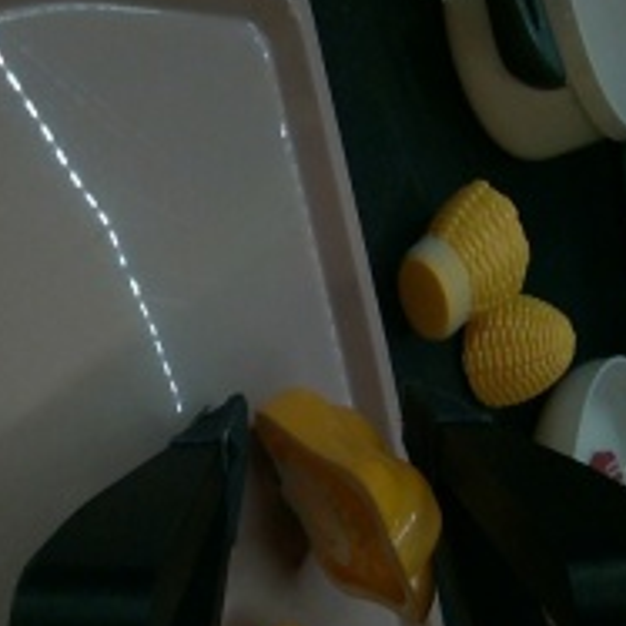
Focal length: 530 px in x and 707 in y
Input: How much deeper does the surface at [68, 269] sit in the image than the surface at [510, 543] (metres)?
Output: 0.042 m
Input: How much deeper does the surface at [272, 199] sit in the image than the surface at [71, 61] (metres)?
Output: 0.035 m
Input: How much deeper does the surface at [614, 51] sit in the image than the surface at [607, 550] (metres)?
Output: 0.183 m
